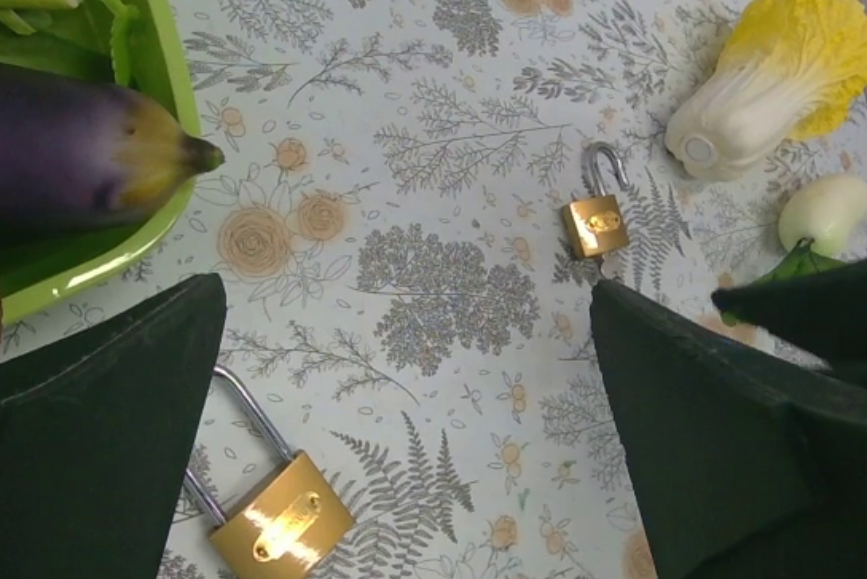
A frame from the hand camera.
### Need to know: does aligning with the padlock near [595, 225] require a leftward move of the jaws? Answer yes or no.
No.

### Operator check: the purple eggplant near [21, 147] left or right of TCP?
left

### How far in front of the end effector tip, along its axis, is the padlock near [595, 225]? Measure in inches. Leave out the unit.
7.6

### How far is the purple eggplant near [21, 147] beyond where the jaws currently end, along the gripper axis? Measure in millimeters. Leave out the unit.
60

